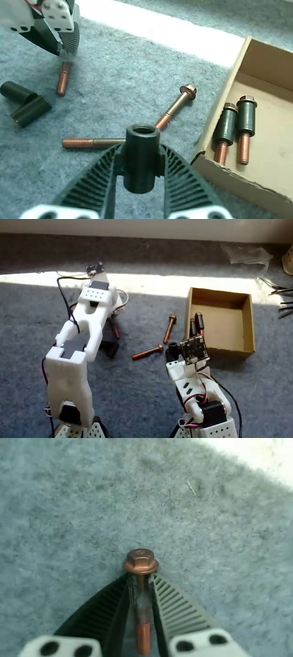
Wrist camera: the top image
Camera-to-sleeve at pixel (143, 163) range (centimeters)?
11.6
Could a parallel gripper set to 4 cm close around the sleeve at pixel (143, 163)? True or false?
True.
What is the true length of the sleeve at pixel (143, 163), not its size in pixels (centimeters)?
4.1
